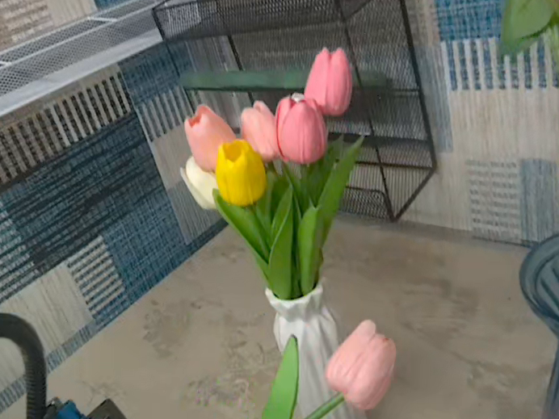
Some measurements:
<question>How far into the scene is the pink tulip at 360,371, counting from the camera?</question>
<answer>34.2 cm</answer>
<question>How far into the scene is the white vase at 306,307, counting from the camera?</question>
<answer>44.8 cm</answer>
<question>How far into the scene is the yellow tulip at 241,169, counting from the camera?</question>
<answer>36.2 cm</answer>
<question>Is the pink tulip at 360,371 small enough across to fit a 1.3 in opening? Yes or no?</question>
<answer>no</answer>
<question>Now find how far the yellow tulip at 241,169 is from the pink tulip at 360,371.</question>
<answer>14.2 cm</answer>
